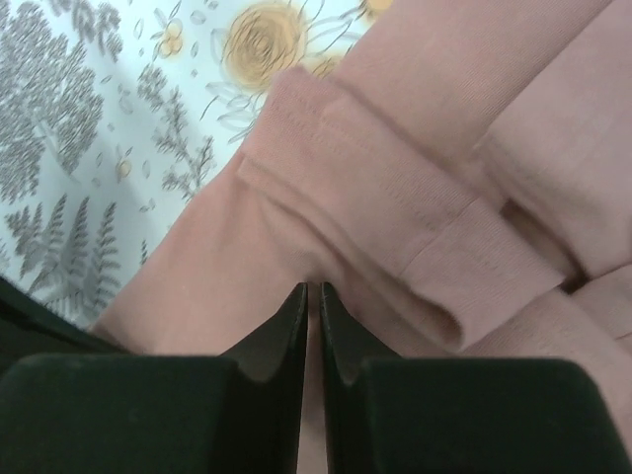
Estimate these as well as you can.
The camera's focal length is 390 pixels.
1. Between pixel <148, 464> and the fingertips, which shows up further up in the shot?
In the shot, the fingertips appear further up.
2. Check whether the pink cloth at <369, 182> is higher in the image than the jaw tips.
Yes.
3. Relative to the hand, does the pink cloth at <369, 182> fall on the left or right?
Right for the pink cloth at <369, 182>.
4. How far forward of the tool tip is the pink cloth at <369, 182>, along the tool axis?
0.014 m along the approach axis.
